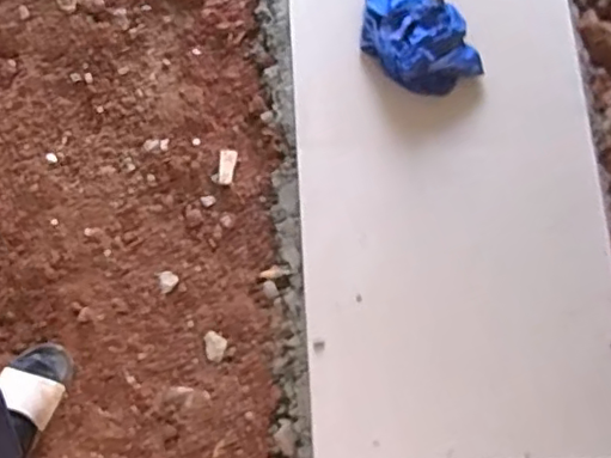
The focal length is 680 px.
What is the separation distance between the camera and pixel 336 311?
4.203 ft

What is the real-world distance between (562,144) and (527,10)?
29.7 cm

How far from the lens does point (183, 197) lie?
1332mm

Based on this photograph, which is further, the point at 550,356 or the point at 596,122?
the point at 596,122

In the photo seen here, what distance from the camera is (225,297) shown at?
1.29 meters

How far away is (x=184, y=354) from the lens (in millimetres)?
1255

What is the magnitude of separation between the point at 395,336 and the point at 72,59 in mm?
845

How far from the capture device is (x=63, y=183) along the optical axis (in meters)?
1.30

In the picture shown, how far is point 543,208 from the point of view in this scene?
1.36 m

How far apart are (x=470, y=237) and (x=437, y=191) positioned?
10.8cm

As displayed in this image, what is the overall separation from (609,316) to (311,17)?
2.692 ft

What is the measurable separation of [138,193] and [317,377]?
1.610 ft

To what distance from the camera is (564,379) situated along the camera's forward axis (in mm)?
1306

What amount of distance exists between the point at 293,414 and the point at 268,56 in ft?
2.34

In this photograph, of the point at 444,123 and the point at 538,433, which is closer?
the point at 538,433

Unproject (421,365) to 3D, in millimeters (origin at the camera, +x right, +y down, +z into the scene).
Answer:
(208, 247, 1275)

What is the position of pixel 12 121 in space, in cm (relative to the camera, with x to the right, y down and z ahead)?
(-58.3, -21.4, 130.7)

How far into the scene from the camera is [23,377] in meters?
1.15

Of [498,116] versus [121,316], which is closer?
[121,316]

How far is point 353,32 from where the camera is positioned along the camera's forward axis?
1.40m

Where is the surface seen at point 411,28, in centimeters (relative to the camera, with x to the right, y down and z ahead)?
(20.7, -39.5, 135.3)
